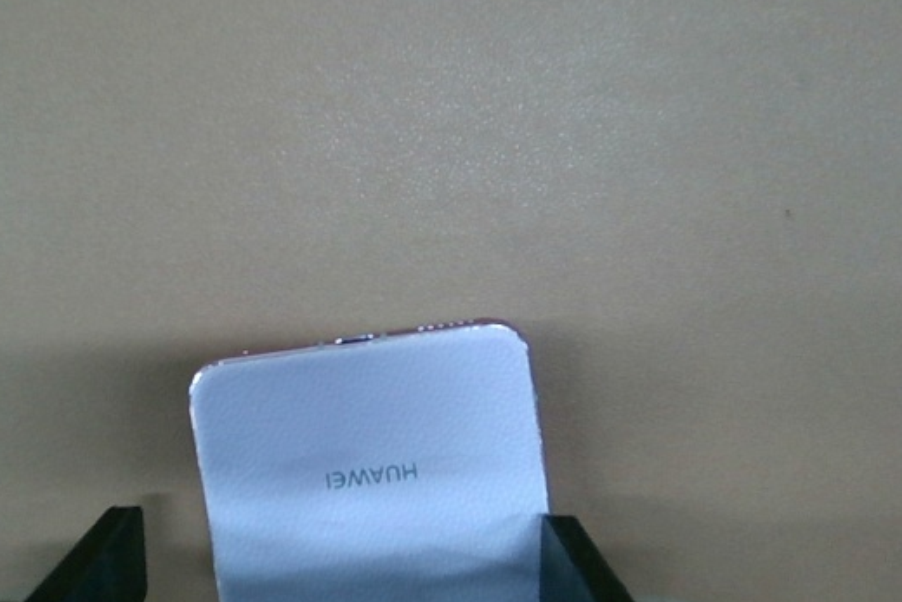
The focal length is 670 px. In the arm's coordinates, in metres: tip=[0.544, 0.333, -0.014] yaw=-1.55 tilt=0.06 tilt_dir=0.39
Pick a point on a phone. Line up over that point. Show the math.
Phone: pixel (370, 462)
Where the gripper would land: (343, 523)
Gap right in the picture: about 0.008 m
Gap up in the picture: about 0.022 m
Picture right, in the arm's axes = (cos(yaw), sin(yaw)) = (cos(-1.55), sin(-1.55)) = (0.021, -1.000)
Picture up, in the arm's axes = (-sin(yaw), cos(yaw)) = (1.000, 0.021)
Move = gap right * picture right + gap up * picture up = 0.008 * (0.021, -1.000) + 0.022 * (1.000, 0.021) = (0.022, -0.008) m
New position = tip + move = (0.544, 0.333) + (0.022, -0.008) = (0.566, 0.325) m
Distance to move = sqrt(0.022^2 + (-0.008)^2) = 0.023 m
Lined up already (within 0.02 m)? 0.023 >= 0.02, so no
